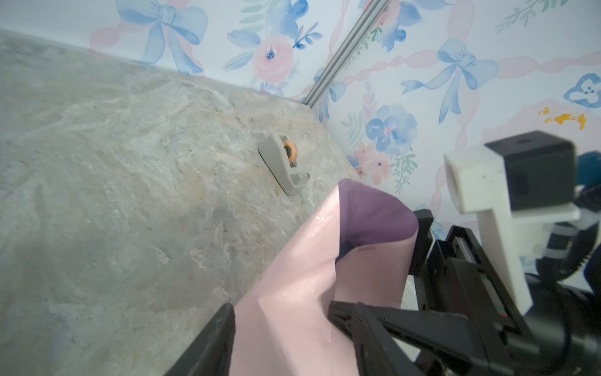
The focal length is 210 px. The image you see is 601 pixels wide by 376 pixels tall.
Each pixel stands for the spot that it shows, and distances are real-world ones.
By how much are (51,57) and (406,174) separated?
0.78m

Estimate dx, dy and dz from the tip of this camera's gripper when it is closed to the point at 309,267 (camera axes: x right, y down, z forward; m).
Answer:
(0.010, -0.002, 0.054)

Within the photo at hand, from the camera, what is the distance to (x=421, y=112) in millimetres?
613

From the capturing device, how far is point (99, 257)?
7.86 inches

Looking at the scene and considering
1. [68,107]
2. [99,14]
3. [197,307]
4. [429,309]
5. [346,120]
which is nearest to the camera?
[429,309]

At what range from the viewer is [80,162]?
0.23m

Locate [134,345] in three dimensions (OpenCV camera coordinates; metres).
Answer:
(-0.140, 0.124, 0.182)

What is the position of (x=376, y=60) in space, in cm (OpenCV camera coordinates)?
(25.5, -38.8, 66.6)

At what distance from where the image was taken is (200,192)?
0.30m

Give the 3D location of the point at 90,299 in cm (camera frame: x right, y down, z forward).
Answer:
(-17.7, 8.6, 18.2)

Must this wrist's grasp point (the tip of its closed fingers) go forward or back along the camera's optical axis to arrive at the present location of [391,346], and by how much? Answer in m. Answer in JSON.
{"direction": "back", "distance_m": 0.027}

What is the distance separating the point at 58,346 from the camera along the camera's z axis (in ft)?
0.52

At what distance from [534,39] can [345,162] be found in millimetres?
479

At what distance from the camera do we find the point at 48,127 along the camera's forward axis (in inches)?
9.25

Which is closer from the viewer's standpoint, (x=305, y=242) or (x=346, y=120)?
(x=305, y=242)

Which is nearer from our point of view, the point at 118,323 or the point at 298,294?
the point at 298,294

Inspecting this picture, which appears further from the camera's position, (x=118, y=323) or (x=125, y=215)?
(x=125, y=215)

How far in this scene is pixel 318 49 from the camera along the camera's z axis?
0.65m

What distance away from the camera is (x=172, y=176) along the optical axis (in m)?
0.29

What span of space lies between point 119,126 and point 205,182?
128 mm

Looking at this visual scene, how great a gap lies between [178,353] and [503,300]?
256 mm

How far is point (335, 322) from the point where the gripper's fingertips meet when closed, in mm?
70

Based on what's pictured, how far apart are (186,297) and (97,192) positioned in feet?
0.47

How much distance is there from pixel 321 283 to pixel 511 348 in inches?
4.00

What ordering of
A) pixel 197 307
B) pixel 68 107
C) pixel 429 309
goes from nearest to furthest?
pixel 429 309
pixel 197 307
pixel 68 107

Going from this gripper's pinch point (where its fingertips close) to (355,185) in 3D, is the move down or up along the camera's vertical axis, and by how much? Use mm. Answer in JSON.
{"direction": "up", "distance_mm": 56}

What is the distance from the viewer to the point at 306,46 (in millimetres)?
618
